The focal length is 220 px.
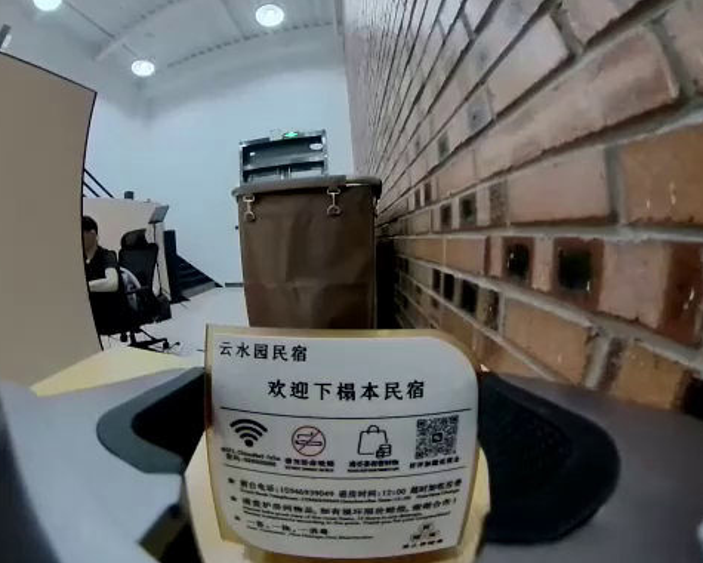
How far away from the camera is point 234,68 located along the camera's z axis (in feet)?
11.00

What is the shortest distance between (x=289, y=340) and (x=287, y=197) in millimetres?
515

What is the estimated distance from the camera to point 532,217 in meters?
0.17

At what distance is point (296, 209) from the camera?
20.74 inches

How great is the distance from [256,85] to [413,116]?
532.8 cm

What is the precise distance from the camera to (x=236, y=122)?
12.128 ft

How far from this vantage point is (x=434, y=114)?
1.087 ft

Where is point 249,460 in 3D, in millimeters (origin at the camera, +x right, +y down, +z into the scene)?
(-38, 69, 69)

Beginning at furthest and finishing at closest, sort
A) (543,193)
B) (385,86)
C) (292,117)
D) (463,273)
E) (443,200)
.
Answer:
(292,117), (385,86), (443,200), (463,273), (543,193)

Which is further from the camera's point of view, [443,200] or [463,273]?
[443,200]

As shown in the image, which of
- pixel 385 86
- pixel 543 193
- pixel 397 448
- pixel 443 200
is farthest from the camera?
pixel 385 86

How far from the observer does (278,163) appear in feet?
13.18

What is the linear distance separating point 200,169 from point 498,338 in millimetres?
5570

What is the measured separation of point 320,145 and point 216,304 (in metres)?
3.52

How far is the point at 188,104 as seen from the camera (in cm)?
347.6

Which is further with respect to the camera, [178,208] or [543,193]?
[178,208]

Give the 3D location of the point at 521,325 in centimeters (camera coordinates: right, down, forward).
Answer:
(17.0, 4.6, 19.3)

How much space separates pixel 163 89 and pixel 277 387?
7.31 m

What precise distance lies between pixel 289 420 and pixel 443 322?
38.0cm

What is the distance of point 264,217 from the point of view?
1.755ft

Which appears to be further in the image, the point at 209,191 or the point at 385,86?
the point at 209,191

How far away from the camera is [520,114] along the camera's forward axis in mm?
149

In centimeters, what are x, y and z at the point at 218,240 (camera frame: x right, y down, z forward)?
(-284.5, -84.2, 427.0)
